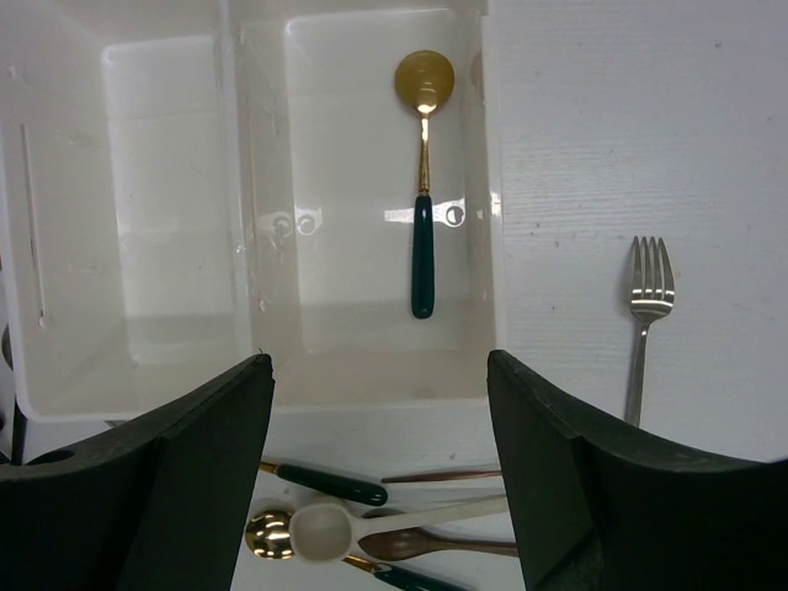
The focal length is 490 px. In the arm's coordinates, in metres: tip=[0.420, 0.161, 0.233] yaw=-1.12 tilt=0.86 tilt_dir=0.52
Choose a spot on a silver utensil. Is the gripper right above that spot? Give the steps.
Silver utensil: at (649, 304)
Going straight down, the gripper lands at: (415, 321)
Gap right in the image ≈ 0.159 m
Gap up in the image ≈ 0.010 m
Image right, in the arm's axes = (cos(yaw), sin(yaw)) = (cos(-1.12), sin(-1.12)) = (0.436, -0.900)
Image up, in the arm's axes = (-sin(yaw), cos(yaw)) = (0.900, 0.436)
Move = gap right × image right + gap up × image up = 0.159 × (0.436, -0.900) + 0.010 × (0.900, 0.436) = (0.078, -0.139) m
New position = tip + move = (0.420, 0.161) + (0.078, -0.139) = (0.498, 0.022) m
Distance to move = √(0.078² + (-0.139)²) = 0.159 m
Lined up (within 0.02 m)? 0.159 ≥ 0.02, so no
